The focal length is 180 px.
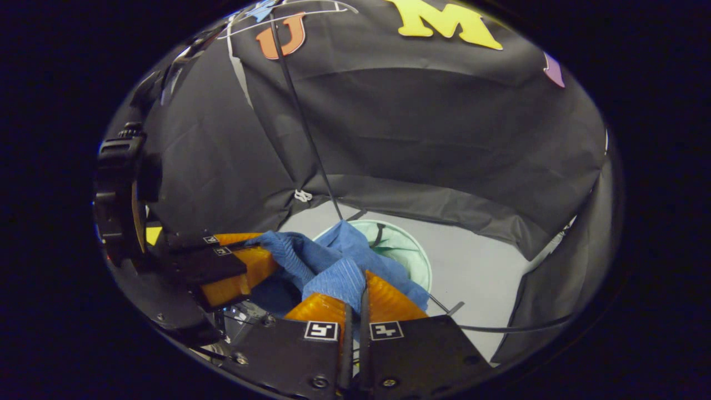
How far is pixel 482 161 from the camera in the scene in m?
0.626

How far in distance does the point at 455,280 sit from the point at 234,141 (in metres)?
1.415

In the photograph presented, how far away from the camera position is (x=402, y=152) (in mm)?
752

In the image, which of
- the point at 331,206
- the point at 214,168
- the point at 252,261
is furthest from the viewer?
the point at 331,206

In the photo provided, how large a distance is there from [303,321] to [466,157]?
0.826m

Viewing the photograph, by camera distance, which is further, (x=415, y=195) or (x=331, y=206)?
(x=331, y=206)

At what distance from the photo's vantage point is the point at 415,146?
27.72 inches

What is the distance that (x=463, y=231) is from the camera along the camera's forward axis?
942 mm

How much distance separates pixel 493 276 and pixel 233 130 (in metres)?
1.659

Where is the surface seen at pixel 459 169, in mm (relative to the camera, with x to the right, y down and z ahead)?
(479, -188, 717)

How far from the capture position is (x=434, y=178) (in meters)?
0.823

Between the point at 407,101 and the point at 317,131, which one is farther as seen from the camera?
the point at 317,131

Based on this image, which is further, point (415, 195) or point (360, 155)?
point (415, 195)

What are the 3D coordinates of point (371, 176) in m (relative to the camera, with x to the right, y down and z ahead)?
(0.081, -0.172, 0.961)

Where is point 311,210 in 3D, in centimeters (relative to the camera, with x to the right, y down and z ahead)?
(-29.6, 4.2, 113.3)

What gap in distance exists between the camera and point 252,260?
0.127 metres

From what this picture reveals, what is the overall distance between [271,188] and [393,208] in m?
0.782

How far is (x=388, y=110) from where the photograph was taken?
0.591 metres

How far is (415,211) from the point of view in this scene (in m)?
1.026

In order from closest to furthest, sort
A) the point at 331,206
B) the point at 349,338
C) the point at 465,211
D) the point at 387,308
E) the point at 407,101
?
the point at 349,338 → the point at 387,308 → the point at 407,101 → the point at 465,211 → the point at 331,206

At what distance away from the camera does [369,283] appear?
0.394 ft

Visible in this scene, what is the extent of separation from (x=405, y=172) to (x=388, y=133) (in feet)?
0.843

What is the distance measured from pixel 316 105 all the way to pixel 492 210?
1157 millimetres
